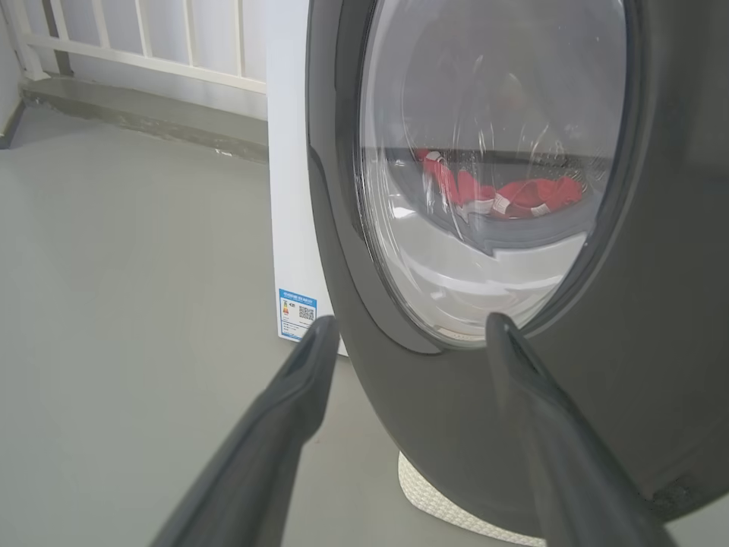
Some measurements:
- Between the surface at (115, 187) and the surface at (70, 83), which is at greater depth?
- the surface at (70, 83)
- The surface at (70, 83) and the surface at (260, 292): distance? No need to be exact.
- 51 inches
- Tell me the distance from the viewpoint to the surface at (43, 73). No need to be exact.
- 59 inches
- What depth would a depth sensor at the camera report for the surface at (140, 492)? No need to be exact.
- 20 inches
- Where along the depth axis is the surface at (244, 312), counting from the camera? No need to be exact.
- 32 inches
- how about the surface at (260, 292), is it farther than 10 inches from the camera
- yes
- Guess how far the surface at (50, 90) is from the lens. No need to be exact.
- 57 inches
- Distance from the surface at (43, 73) to the surface at (115, 187)? No need to be exact.
- 28 inches
